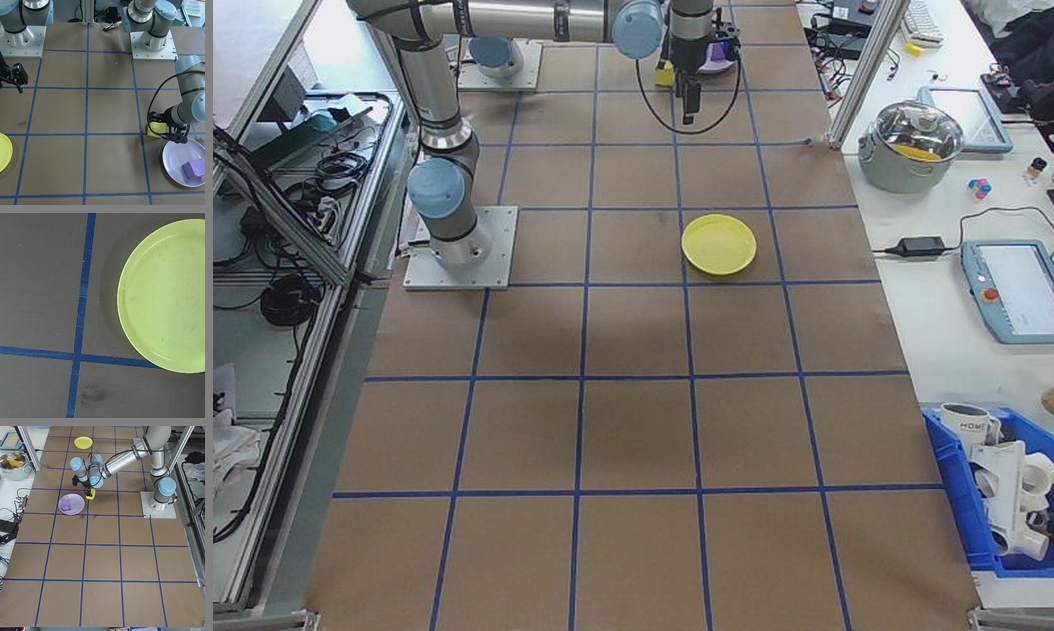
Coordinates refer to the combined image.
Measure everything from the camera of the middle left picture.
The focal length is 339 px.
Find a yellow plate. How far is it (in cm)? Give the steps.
Location: (193, 295)
Endpoints: (192, 219), (192, 373)
Span in pixels = 373 - 219 = 154 px
Actual span ≈ 18.7 cm
Depth = focal length · actual span / span in pixels = 339 · 18.7 / 154 = 41.2 cm
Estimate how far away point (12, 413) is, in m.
0.44
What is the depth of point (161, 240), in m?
0.41
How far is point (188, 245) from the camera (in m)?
0.42
